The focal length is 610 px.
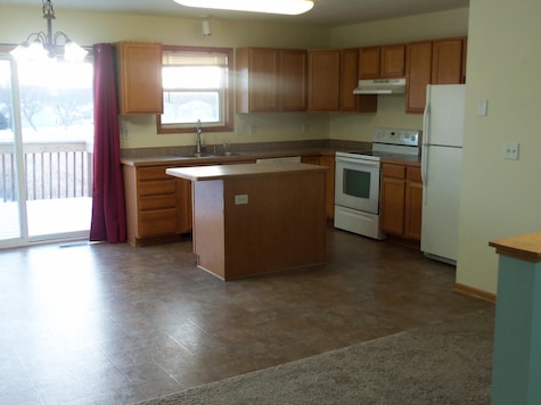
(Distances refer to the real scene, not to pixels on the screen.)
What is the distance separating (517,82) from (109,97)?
4050 mm

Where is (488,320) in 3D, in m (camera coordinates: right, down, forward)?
(1.49, 0.81, 4.25)

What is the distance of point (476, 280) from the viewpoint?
478cm

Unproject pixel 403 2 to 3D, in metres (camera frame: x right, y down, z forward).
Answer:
(1.31, -1.97, 6.09)

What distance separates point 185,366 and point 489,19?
3.20 m

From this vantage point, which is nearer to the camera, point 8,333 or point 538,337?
point 538,337

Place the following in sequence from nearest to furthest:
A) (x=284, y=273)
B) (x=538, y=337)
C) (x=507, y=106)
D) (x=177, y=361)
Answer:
(x=538, y=337) < (x=177, y=361) < (x=507, y=106) < (x=284, y=273)

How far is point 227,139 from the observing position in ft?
24.7

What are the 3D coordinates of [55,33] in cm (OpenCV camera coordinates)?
(-222, -174, 624)

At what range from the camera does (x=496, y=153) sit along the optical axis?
4.51 metres

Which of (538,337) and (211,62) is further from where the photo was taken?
(211,62)

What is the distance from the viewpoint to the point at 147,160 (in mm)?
6390

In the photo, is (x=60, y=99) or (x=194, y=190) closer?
(x=194, y=190)

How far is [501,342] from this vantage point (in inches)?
105

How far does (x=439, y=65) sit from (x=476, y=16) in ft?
5.64

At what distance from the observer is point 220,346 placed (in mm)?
3798

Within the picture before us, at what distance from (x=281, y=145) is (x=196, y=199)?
2653mm

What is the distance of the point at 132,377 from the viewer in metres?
3.36

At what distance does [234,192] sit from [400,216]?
81.0 inches

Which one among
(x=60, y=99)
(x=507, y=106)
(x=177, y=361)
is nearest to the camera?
(x=177, y=361)

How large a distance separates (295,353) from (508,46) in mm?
2594

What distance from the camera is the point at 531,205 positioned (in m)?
4.32

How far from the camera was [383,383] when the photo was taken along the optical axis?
10.8 ft
